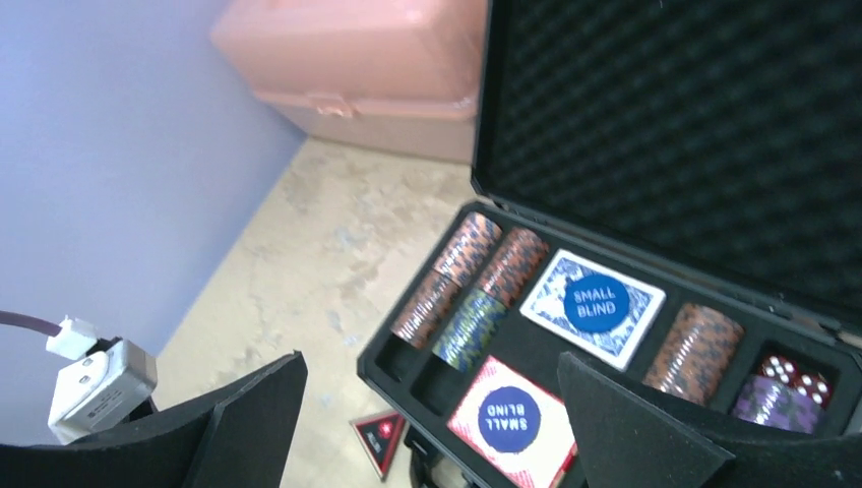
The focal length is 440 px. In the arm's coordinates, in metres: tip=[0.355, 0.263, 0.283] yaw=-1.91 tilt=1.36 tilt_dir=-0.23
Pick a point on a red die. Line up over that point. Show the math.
Red die: at (812, 385)
Spot straight below the gripper: (589, 464)
Error right in the picture ≈ 0.150 m
Error up in the picture ≈ 0.026 m
Picture right, in the arm's axes = (cos(yaw), sin(yaw)) = (cos(-1.91), sin(-1.91)) = (-0.333, -0.943)
Picture up, in the arm's axes = (-sin(yaw), cos(yaw)) = (0.943, -0.333)
Move = error right × picture right + error up × picture up = 0.150 × (-0.333, -0.943) + 0.026 × (0.943, -0.333) = (-0.025, -0.150) m
New position = tip + move = (0.355, 0.263) + (-0.025, -0.150) = (0.330, 0.113) m
Length of the move = √((-0.025)² + (-0.150)²) = 0.152 m
Lined up already (within 0.02 m)? 0.152 ≥ 0.02, so no
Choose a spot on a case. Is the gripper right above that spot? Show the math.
Case: at (669, 137)
Spot straight below the gripper: (589, 464)
Error right in the picture ≈ 0.121 m
Error up in the picture ≈ 0.196 m
Picture right, in the arm's axes = (cos(yaw), sin(yaw)) = (cos(-1.91), sin(-1.91)) = (-0.333, -0.943)
Picture up, in the arm's axes = (-sin(yaw), cos(yaw)) = (0.943, -0.333)
Move = error right × picture right + error up × picture up = 0.121 × (-0.333, -0.943) + 0.196 × (0.943, -0.333) = (0.145, -0.179) m
New position = tip + move = (0.355, 0.263) + (0.145, -0.179) = (0.500, 0.084) m
Length of the move = √(0.145² + (-0.179)²) = 0.230 m
Lined up (within 0.02 m)? 0.230 ≥ 0.02, so no
